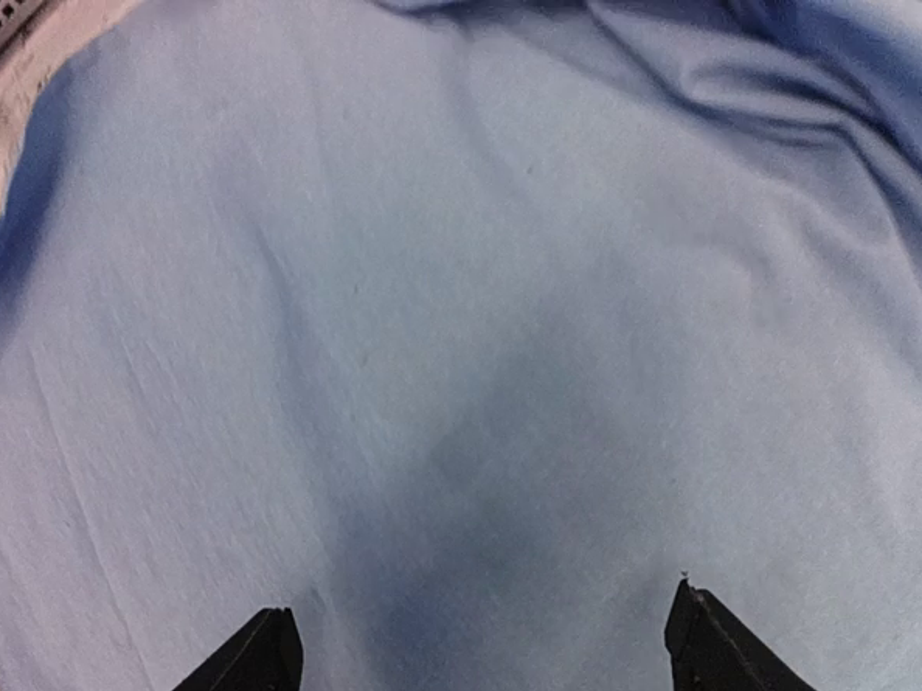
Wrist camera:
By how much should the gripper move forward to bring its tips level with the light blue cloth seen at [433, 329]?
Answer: approximately 0.067 meters
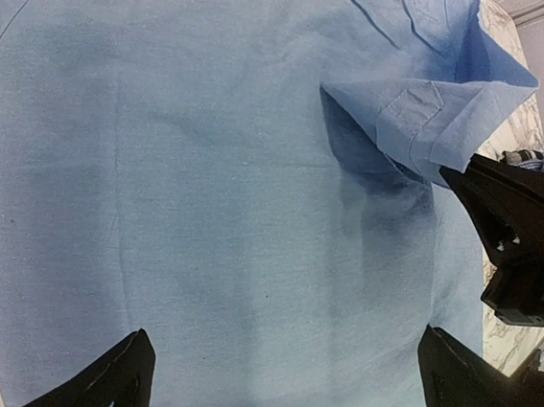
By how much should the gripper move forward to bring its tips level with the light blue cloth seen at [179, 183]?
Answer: approximately 0.100 meters
